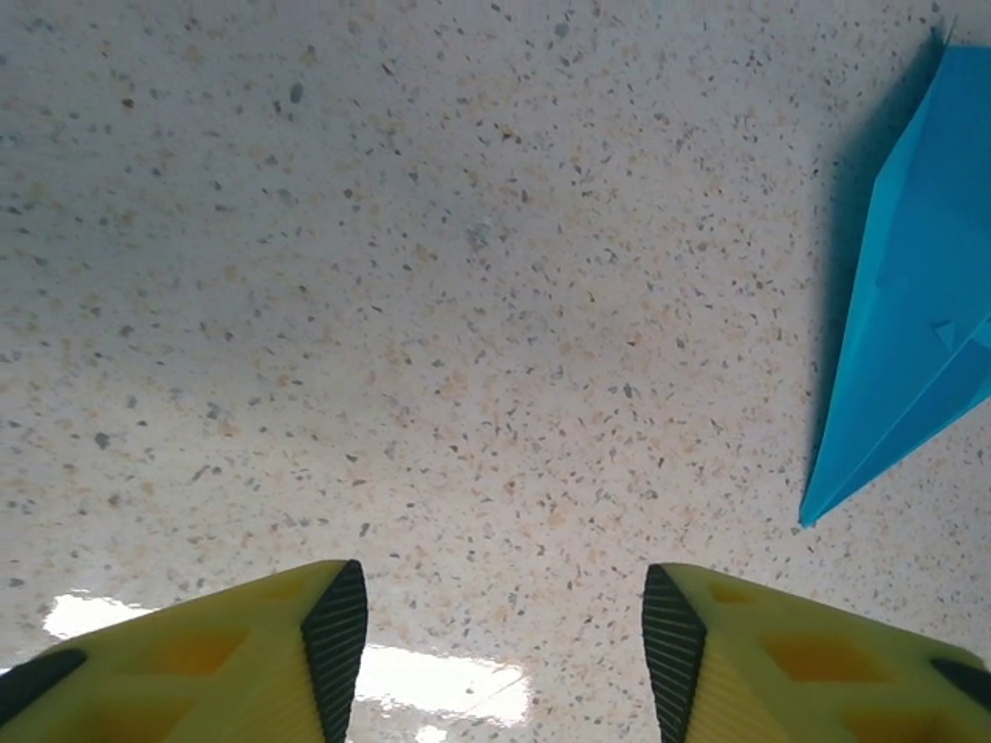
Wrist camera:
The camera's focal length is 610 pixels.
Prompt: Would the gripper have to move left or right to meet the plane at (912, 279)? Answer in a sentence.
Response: Aligning the TCP with the plane at (912, 279) requires a shift to the right.

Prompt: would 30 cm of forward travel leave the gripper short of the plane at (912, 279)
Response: no

